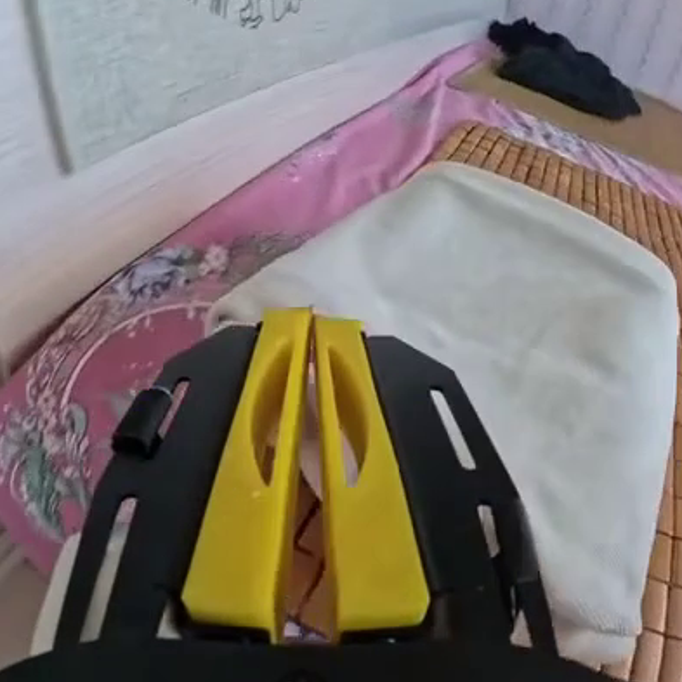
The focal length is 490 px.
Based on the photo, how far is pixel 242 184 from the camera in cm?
56.4

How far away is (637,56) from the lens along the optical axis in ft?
4.700

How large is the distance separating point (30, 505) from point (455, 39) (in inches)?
51.35

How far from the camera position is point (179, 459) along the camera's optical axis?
80 mm

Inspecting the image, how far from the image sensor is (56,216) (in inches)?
13.90

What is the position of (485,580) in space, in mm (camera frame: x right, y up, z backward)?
(21, -35, -66)

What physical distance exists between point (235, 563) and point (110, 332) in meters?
0.367

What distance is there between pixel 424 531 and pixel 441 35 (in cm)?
119.7

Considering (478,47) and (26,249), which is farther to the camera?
(478,47)

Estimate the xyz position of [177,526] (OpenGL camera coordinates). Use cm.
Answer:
(-2.5, -2.9, -7.0)

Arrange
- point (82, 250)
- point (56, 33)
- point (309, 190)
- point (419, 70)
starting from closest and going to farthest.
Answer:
point (56, 33)
point (82, 250)
point (309, 190)
point (419, 70)

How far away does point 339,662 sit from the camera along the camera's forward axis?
0.052 meters

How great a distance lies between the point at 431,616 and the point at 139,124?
0.438m

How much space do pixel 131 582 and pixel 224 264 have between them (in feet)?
1.410

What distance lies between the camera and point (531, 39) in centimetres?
125.3

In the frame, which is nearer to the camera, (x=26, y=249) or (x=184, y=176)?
(x=26, y=249)

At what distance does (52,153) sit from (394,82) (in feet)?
2.338

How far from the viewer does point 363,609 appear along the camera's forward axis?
0.063 metres

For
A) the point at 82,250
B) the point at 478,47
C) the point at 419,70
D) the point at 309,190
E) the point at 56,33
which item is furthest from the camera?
the point at 478,47

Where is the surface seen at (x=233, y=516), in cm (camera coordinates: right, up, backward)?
(-1.7, -2.8, -7.3)

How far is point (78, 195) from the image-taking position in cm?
36.4

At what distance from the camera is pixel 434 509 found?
2.98 inches

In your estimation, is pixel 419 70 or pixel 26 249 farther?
pixel 419 70
